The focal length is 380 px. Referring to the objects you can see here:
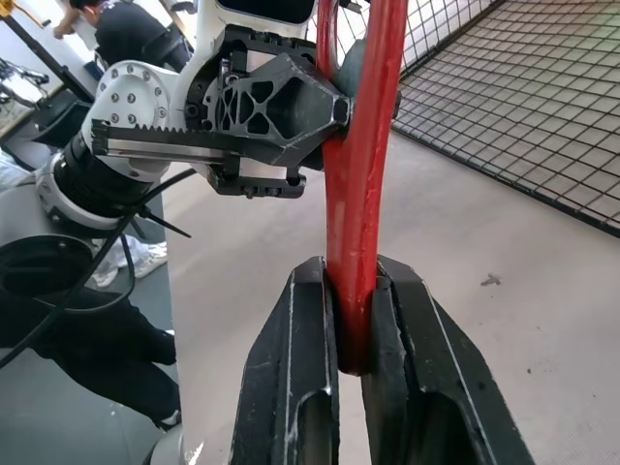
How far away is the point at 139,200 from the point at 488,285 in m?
0.226

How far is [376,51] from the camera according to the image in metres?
0.065

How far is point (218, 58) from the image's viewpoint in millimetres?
153

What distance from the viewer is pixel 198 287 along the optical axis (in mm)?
299

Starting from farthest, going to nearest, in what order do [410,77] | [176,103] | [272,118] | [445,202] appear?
[410,77] > [445,202] > [176,103] > [272,118]

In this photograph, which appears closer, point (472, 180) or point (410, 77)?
point (472, 180)

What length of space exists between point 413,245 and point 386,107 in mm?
174

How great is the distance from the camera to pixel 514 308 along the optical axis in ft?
0.579

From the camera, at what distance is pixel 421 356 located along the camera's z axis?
61mm

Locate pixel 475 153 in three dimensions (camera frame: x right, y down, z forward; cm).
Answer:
(11.0, -5.1, 24.9)

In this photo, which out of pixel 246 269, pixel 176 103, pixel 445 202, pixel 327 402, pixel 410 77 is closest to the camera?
pixel 327 402

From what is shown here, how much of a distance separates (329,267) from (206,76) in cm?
13.2

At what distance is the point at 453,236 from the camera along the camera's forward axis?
0.220m

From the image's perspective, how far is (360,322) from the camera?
72 mm

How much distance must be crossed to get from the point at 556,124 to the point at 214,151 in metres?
0.211

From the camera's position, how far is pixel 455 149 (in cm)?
26.3

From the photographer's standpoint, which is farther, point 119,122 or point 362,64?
point 119,122

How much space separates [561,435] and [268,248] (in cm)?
20.9

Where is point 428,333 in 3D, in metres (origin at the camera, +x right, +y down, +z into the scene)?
(0.020, 0.017, 0.064)

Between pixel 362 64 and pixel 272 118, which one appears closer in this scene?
pixel 362 64

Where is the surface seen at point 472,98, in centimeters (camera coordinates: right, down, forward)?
(12.4, -10.0, 28.7)

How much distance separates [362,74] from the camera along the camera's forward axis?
0.067m

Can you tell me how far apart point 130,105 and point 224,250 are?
0.465ft
